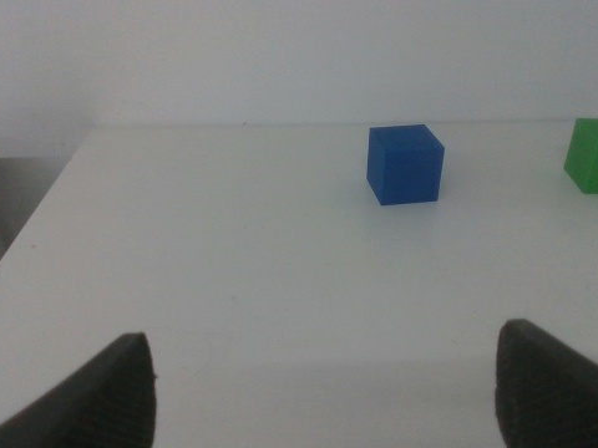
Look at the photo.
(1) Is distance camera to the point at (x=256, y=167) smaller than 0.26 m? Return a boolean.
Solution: false
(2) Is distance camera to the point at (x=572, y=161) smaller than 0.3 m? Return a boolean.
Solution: false
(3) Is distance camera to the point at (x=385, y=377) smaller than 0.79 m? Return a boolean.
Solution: true
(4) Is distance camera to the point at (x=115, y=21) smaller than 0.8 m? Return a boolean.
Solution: true
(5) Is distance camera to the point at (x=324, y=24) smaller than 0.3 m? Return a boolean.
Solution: false
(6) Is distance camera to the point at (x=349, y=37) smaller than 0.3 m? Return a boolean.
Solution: false
